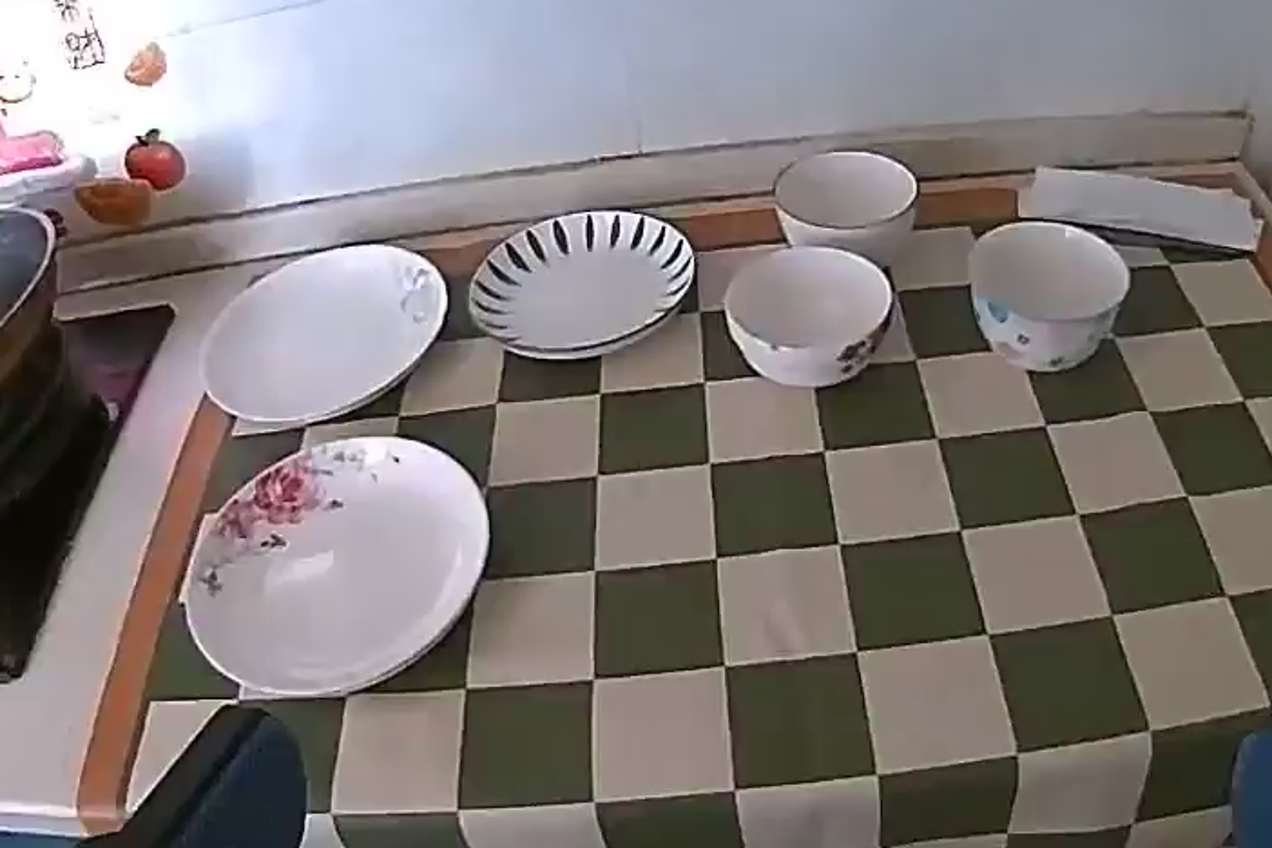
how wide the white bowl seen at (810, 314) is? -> About 113 mm
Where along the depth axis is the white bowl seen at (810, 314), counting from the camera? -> About 805 mm
